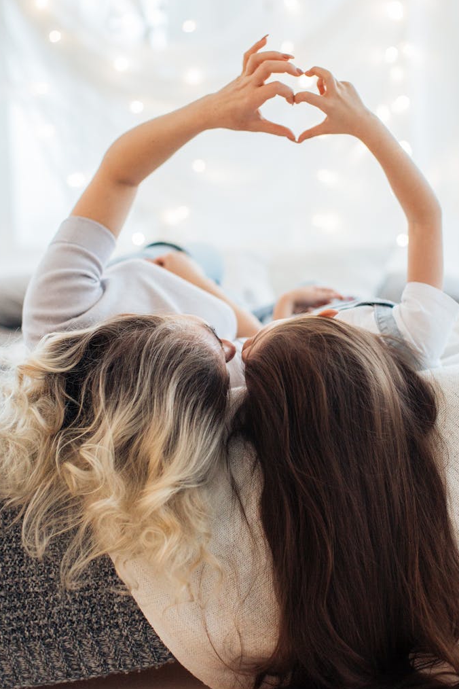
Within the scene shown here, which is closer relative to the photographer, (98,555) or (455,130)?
(98,555)

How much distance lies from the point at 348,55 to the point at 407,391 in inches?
77.7

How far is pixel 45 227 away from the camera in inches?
100

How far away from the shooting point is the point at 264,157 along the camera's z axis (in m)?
2.56

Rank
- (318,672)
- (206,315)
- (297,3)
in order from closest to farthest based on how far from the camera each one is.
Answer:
(318,672), (206,315), (297,3)

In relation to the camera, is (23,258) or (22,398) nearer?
(22,398)

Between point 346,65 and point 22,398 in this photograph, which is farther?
point 346,65

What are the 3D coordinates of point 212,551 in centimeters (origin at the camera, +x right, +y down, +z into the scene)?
(-2, 20, 68)

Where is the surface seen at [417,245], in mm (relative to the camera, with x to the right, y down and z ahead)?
(283, -149, 1038)

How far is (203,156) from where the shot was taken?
100 inches

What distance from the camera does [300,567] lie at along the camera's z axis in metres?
0.68

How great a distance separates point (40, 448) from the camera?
72 centimetres

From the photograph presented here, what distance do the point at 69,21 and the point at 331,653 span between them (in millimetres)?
2309

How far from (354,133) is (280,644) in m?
0.69

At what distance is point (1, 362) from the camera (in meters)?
0.86

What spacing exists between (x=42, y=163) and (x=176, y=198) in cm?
50

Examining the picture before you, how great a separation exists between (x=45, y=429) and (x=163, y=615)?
0.22 m

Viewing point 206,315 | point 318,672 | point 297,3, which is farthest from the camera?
point 297,3

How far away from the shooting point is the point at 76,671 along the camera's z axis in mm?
721

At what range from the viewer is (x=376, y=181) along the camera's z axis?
252cm

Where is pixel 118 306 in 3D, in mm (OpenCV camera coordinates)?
(-174, -60, 1081)

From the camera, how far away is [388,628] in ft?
2.25

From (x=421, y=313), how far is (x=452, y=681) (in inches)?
19.1
